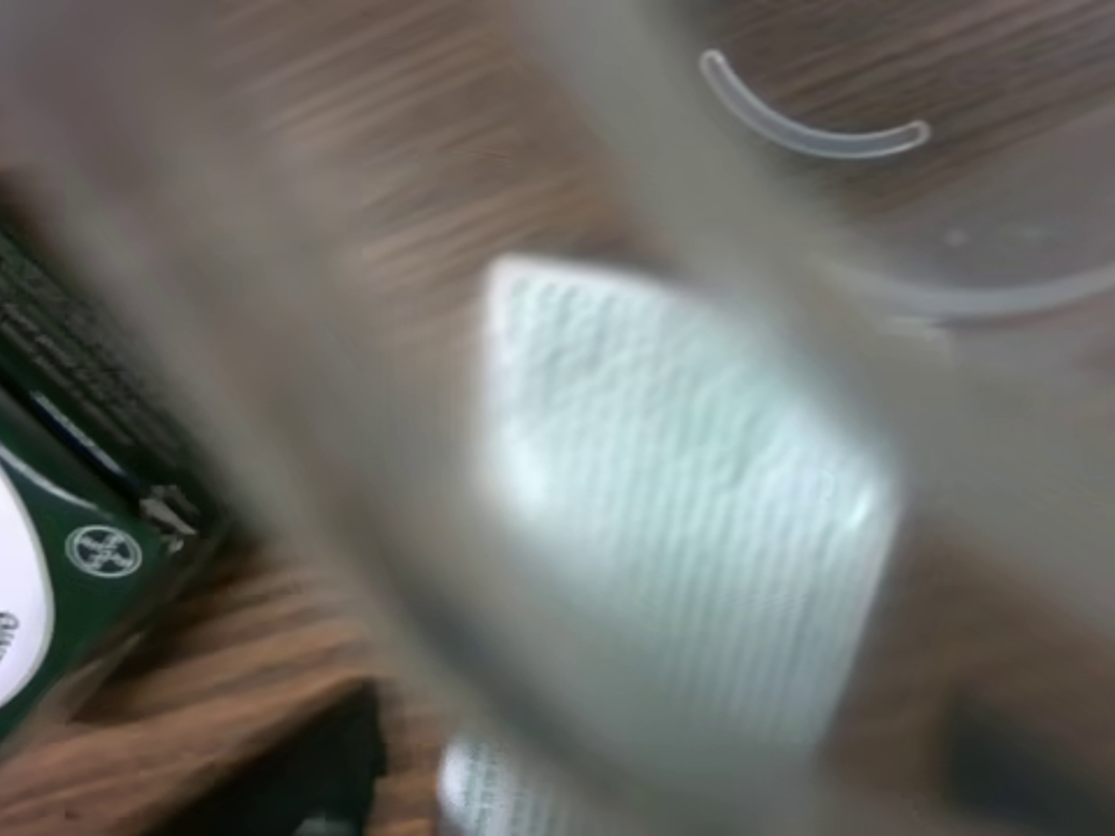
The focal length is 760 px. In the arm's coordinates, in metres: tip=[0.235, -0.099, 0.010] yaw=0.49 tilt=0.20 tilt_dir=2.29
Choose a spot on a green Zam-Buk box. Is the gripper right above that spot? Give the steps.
Green Zam-Buk box: pixel (68, 509)
Spot straight below the gripper: (660, 622)
Gap right in the picture ~ -0.070 m
Gap up in the picture ~ 0.024 m
Picture right, in the arm's axes = (cos(yaw), sin(yaw)) = (cos(0.49), sin(0.49)) = (0.882, 0.471)
Picture up, in the arm's axes = (-sin(yaw), cos(yaw)) = (-0.471, 0.882)
Move = gap right * picture right + gap up * picture up = -0.070 * (0.882, 0.471) + 0.024 * (-0.471, 0.882) = (-0.073, -0.012) m
Goal = tip + move = (0.235, -0.099) + (-0.073, -0.012) = (0.162, -0.111) m
Distance to move = sqrt((-0.073)**2 + (-0.012)**2) = 0.074 m
Lined up (within 0.02 m)? 0.074 >= 0.02, so no
